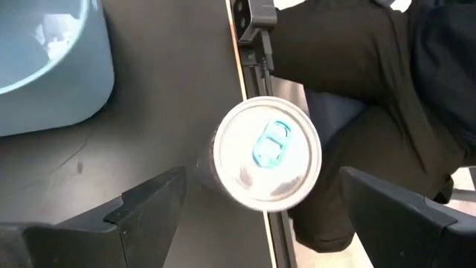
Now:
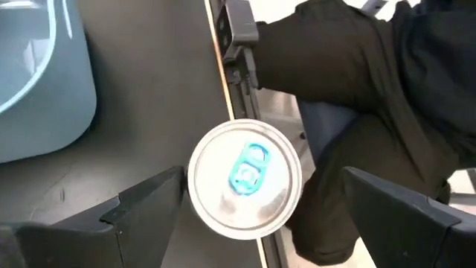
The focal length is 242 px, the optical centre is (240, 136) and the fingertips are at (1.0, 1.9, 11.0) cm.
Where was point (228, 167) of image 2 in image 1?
[252, 141]
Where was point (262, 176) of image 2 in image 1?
[283, 151]
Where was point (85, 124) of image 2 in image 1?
[102, 100]
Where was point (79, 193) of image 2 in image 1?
[95, 167]
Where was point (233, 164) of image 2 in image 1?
[257, 139]
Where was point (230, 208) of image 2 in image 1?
[249, 180]
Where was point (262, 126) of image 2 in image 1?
[285, 104]
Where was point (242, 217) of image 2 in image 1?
[261, 189]
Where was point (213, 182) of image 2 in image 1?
[237, 154]
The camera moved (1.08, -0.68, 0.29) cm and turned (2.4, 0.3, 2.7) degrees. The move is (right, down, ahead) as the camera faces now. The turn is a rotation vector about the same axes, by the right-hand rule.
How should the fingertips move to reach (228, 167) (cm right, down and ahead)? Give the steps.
Same point in image 1: (252, 141)
Lens distortion: small
With the camera's turn undone = (252, 141) rotated by (-2.4, -0.3, -2.7) degrees = (251, 151)
Parallax in x = 251 - 228 = 23 px
Pixels from centre = 251 - 240 = 11 px
Depth = (focal length * move right - pixels from centre * move ahead) / parallax = (242 * 1.08 - 11 * 0.29) / 23 = (261.36 - 3.19) / 23 = 258.17 / 23 = 11.2 cm
Right of the camera = (x - centre x) * depth / focal length = (228 - 240) * 11.2 / 242 = -0.6 cm
Down from the camera = (y - centre y) * depth / focal length = (167 - 136) * 11.2 / 242 = 1.4 cm
Offset = (right, down, depth) - fingertips = (-0.6, 1.4, 11.2) - (1.0, 1.9, 11.0) = (-1.6, -0.5, 0.2) cm
Between the fingers? yes
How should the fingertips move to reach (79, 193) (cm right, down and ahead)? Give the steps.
Same point in image 1: (95, 167)
Lens distortion: small
With the camera's turn undone = (95, 167) rotated by (-2.4, -0.3, -2.7) degrees = (94, 184)
Parallax in x = 94 - 79 = 15 px
Pixels from centre = 94 - 240 = -146 px
Depth = (focal length * move right - pixels from centre * move ahead) / parallax = (242 * 1.08 - (-146) * 0.29) / 15 = (261.36 - (-42.34)) / 15 = 303.7 / 15 = 20.2 cm
Right of the camera ≈ -13.6 cm
Down from the camera ≈ 4.8 cm
Offset = (right, down, depth) - fingertips = (-13.6, 4.8, 20.2) - (1.0, 1.9, 11.0) = (-14.6, 2.9, 9.2) cm
Between the fingers? no
